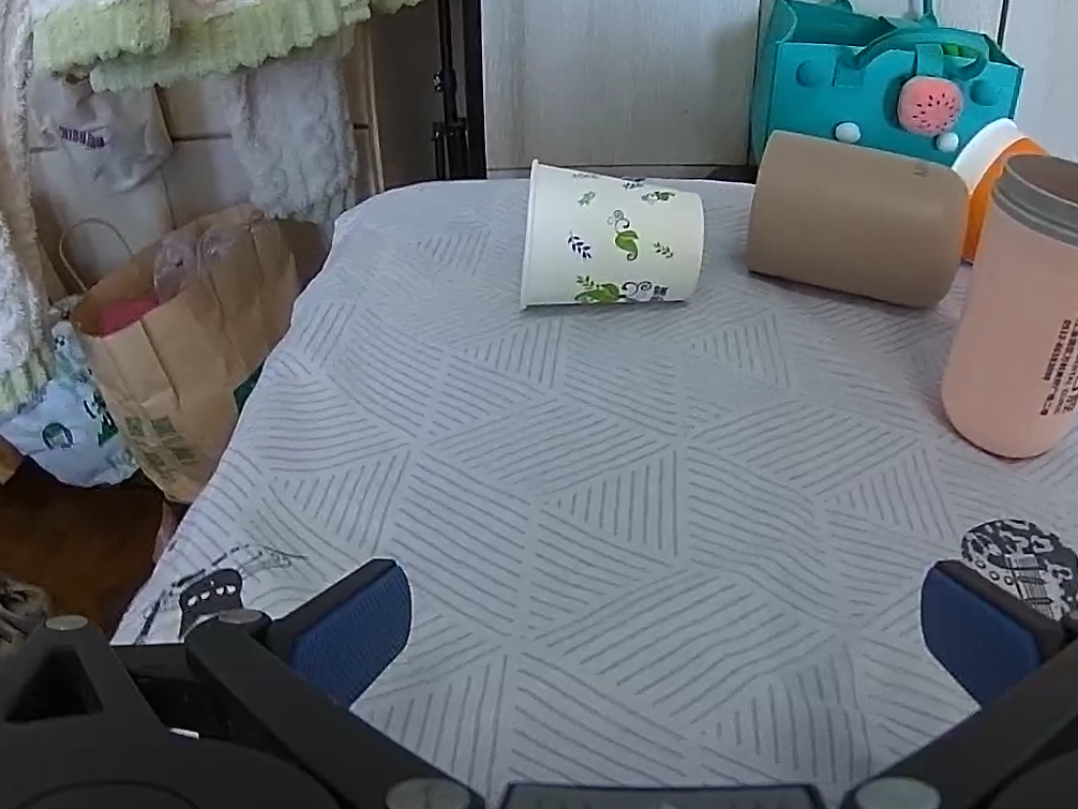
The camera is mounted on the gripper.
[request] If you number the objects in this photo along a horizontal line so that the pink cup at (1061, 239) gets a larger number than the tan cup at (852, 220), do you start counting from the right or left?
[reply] left
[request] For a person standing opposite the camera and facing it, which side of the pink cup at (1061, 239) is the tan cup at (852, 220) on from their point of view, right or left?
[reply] right
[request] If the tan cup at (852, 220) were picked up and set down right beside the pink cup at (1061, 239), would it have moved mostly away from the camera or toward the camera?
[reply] toward the camera
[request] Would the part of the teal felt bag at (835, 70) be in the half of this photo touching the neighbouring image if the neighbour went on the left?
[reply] no
